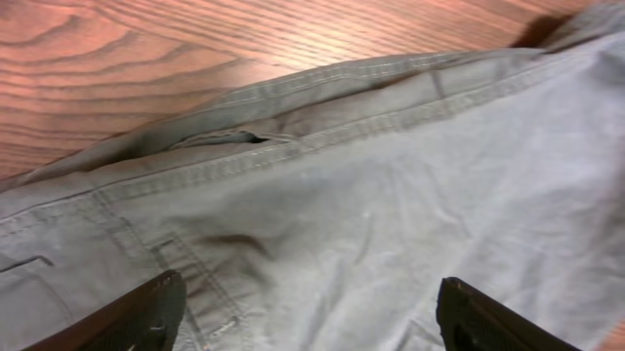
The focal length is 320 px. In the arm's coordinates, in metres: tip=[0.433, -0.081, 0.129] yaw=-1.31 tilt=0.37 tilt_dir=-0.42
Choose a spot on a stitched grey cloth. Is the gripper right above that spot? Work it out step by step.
Stitched grey cloth: pixel (433, 171)
Where the gripper would land: (268, 195)
Error right in the image ≈ 0.126 m
Error up in the image ≈ 0.013 m
Image right, in the arm's axes = (cos(yaw), sin(yaw)) = (cos(-1.31), sin(-1.31)) = (0.258, -0.966)
Image up, in the arm's axes = (-sin(yaw), cos(yaw)) = (0.966, 0.258)
Move = error right × image right + error up × image up = 0.126 × (0.258, -0.966) + 0.013 × (0.966, 0.258) = (0.045, -0.118) m
Goal = tip + move = (0.433, -0.081) + (0.045, -0.118) = (0.478, -0.199) m
Distance to move = √(0.045² + (-0.118)²) = 0.126 m
Lined up (within 0.02 m)? 0.126 ≥ 0.02, so no
